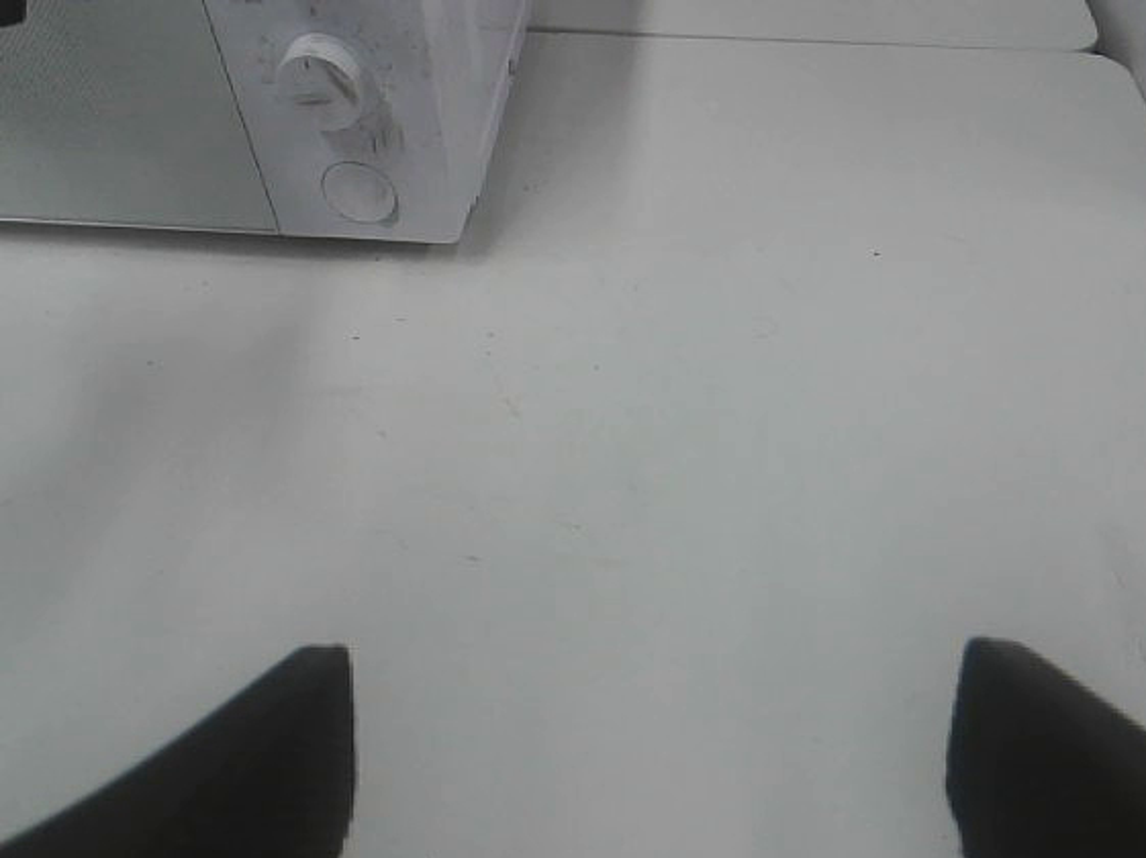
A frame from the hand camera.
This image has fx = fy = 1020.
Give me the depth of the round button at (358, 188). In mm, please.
499 mm
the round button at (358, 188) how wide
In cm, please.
3.5 cm
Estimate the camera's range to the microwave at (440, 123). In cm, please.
47.0 cm
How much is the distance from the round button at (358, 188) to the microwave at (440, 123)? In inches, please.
2.3 in
